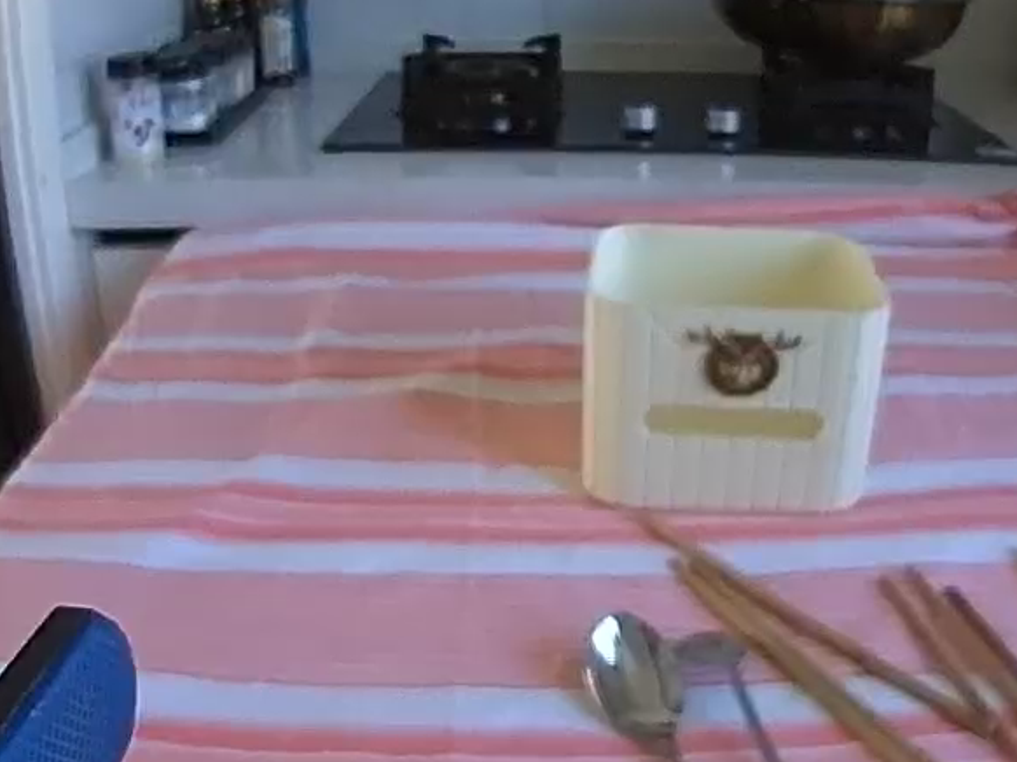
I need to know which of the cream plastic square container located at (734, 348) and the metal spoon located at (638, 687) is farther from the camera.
It would be the cream plastic square container.
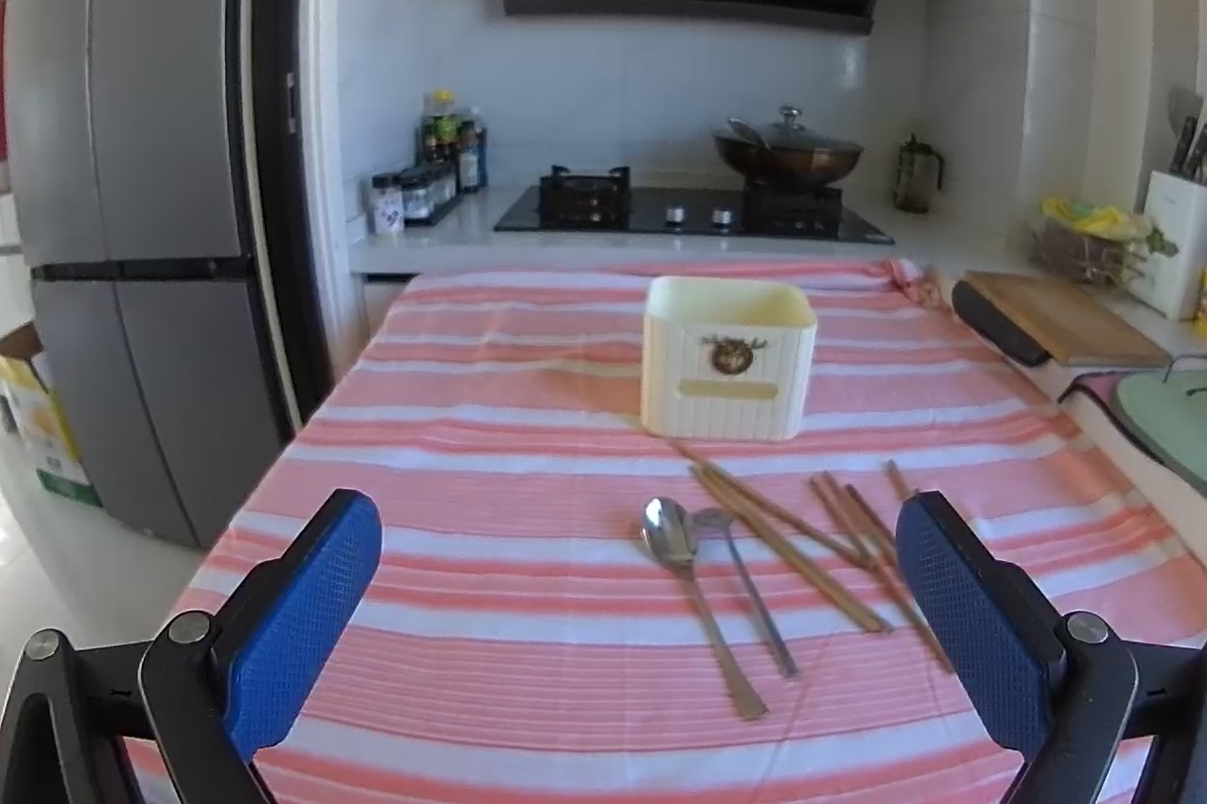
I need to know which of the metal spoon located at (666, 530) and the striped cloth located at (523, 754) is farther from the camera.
It would be the metal spoon.
